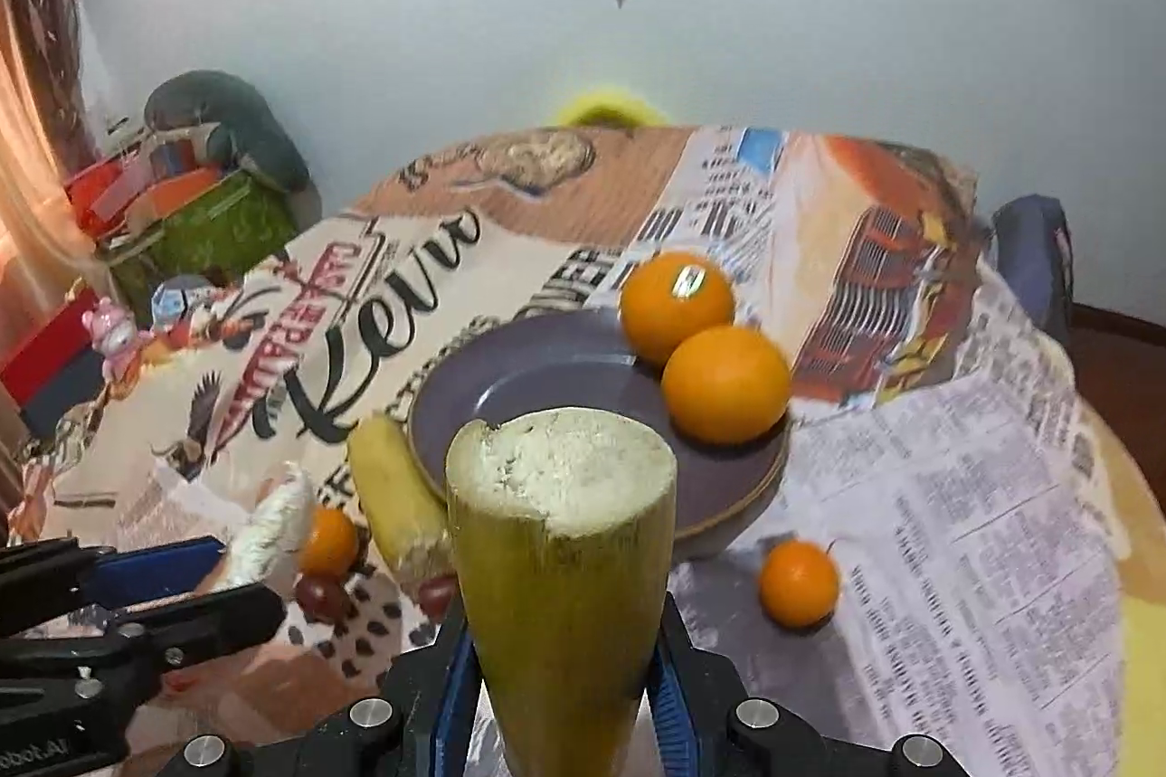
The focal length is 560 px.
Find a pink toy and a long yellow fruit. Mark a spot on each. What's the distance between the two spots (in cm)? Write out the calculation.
Pink toy: pixel (118, 340), depth ≈ 75.5 cm
Long yellow fruit: pixel (561, 504), depth ≈ 6.9 cm
Difference across the image ≈ 82.3 cm
Depth difference = 75.5 − 6.9 = 68.6 cm
Straight-line distance = √(difference across the image² + depth difference²) = √(82.3² + 68.6²) = 107.1 cm
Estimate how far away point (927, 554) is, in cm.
21.0
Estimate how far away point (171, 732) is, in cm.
19.2
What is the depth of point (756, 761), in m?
0.068
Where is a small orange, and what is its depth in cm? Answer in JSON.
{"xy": [676, 296], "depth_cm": 28.4}
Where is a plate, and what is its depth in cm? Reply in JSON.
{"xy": [545, 361], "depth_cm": 33.7}
